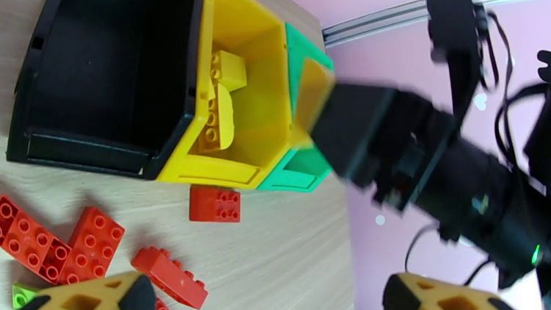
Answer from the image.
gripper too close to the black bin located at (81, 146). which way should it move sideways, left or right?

right

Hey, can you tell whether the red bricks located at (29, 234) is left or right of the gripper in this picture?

left

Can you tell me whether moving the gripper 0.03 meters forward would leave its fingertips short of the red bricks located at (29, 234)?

yes

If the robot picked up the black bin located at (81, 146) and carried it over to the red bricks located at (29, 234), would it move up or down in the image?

down

